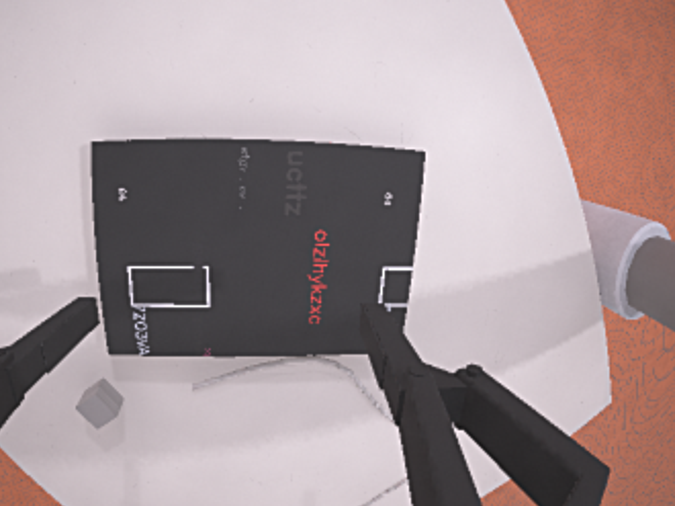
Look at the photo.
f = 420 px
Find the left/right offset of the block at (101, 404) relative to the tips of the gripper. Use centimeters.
left by 9.9 cm
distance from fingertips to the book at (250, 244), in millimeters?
80 mm
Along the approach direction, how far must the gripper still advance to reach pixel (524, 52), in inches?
4.5 in
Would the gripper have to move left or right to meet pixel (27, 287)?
left
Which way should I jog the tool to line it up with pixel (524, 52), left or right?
right
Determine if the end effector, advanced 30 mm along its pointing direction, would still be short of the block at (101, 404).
yes
